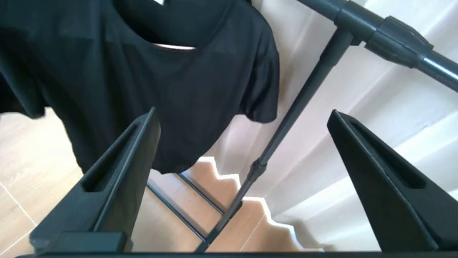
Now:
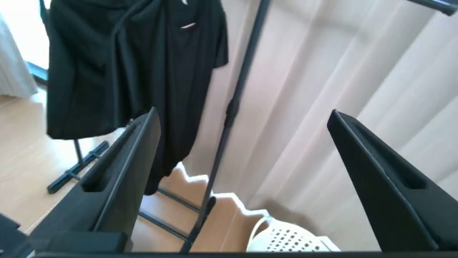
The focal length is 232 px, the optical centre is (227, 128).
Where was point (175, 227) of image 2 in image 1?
[196, 223]
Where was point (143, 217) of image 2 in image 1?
[167, 206]
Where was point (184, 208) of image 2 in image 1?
[209, 205]
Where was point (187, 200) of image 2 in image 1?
[213, 197]
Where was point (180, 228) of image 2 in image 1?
[201, 226]
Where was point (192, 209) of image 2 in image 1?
[216, 209]
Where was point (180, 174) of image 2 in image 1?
[212, 167]
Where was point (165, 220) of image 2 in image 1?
[189, 214]
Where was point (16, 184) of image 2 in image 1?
[68, 153]
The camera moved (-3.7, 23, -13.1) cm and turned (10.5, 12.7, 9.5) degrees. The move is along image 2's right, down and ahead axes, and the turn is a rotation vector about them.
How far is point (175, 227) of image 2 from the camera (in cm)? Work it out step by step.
Same point in image 1: (196, 223)
Lens distortion: small
Corrected for the turn = (196, 223) rotated by (-10.5, -12.7, -9.5) degrees = (158, 293)
Disparity in y = 293 - 227 = 66 px
Pixels from centre = 293 - 128 = 165 px
Depth = (focal length * move down - pixels from centre * move ahead) / disparity = (232 * 23 - 165 * (-13.1)) / 66 = (5336 - (-2161.5)) / 66 = 7497.5 / 66 = 113.6 cm
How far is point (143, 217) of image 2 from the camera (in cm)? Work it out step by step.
Same point in image 1: (167, 206)
Lens distortion: small
Corrected for the turn = (167, 206) rotated by (-10.5, -12.7, -9.5) degrees = (120, 282)
Disparity in y = 282 - 217 = 65 px
Pixels from centre = 282 - 128 = 154 px
Depth = (focal length * move down - pixels from centre * move ahead) / disparity = (232 * 23 - 154 * (-13.1)) / 65 = (5336 - (-2017.4)) / 65 = 7353.4 / 65 = 113.1 cm
